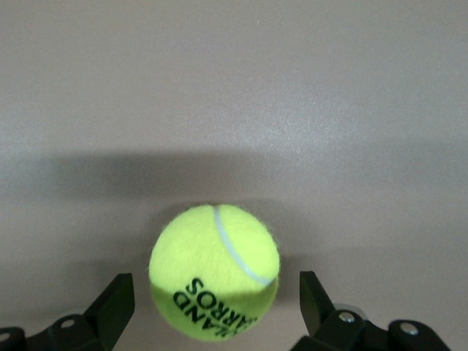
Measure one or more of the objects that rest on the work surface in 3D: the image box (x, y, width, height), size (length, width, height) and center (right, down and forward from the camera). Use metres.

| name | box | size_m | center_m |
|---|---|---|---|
| yellow tennis ball | [149, 205, 131, 136] | [0.063, 0.059, 0.056] | [-0.009, 0.046, 0.154] |

